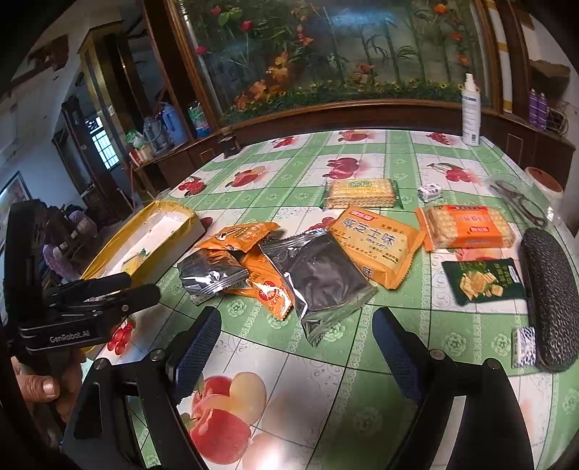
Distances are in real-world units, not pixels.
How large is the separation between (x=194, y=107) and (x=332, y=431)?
174.9cm

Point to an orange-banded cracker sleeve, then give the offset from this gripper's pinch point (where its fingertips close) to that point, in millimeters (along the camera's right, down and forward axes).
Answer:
(467, 228), offset (176, -58, 50)

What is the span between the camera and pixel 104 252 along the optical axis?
32.6 centimetres

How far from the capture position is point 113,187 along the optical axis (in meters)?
2.654

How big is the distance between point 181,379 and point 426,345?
6.38 inches

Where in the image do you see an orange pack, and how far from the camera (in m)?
(376, 246), 0.199 m

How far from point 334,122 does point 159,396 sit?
1.295 metres

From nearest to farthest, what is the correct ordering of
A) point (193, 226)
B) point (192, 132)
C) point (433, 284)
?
1. point (433, 284)
2. point (193, 226)
3. point (192, 132)

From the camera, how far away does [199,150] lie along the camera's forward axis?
1363 millimetres

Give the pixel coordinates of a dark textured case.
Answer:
[550,300]

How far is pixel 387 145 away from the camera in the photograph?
40.9 centimetres

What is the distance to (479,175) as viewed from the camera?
10.54 inches

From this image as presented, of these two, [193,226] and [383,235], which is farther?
[193,226]

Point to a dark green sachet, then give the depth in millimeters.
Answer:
(485, 282), 144 millimeters

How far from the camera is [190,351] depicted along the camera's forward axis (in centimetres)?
7.6

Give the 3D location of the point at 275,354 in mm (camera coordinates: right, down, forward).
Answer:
(-16, 86, 167)

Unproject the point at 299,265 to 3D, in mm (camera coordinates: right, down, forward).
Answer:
(3, 14, 180)

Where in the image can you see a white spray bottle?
(470, 112)

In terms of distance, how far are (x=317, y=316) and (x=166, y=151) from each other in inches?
72.82

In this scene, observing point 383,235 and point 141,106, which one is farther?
point 141,106

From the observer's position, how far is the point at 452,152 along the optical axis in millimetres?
338

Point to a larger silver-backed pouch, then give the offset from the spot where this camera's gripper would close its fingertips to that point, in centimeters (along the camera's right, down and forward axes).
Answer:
(318,275), offset (1.7, -1.6, 4.6)

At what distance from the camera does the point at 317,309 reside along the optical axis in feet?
0.531
